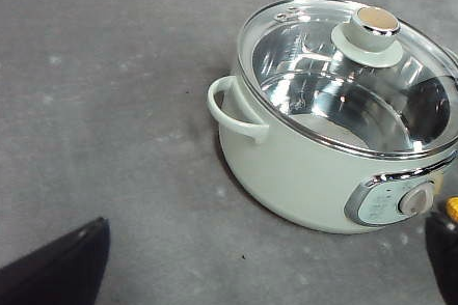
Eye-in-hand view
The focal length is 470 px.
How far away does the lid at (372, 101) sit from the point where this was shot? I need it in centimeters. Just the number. 57.3
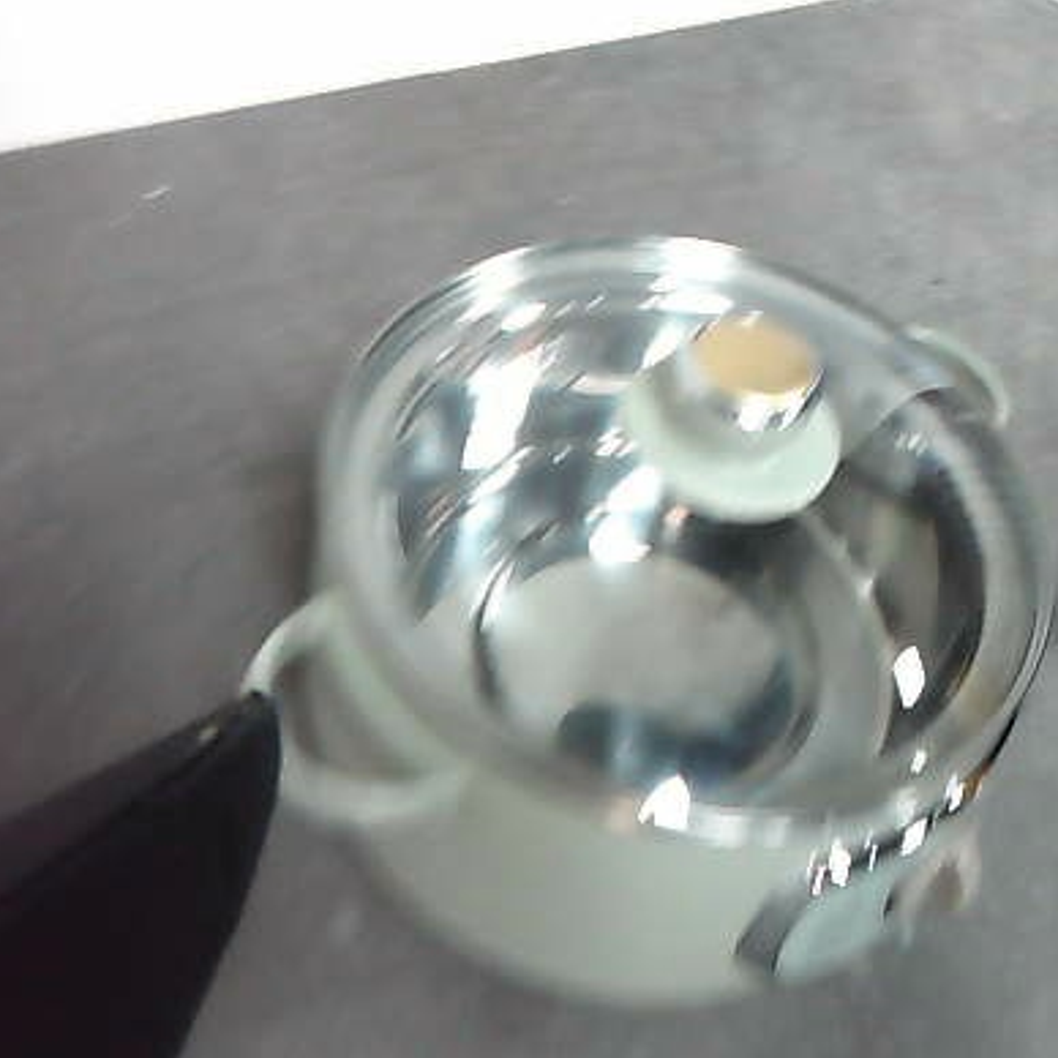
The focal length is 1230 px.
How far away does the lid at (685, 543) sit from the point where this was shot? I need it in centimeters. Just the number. 52.7
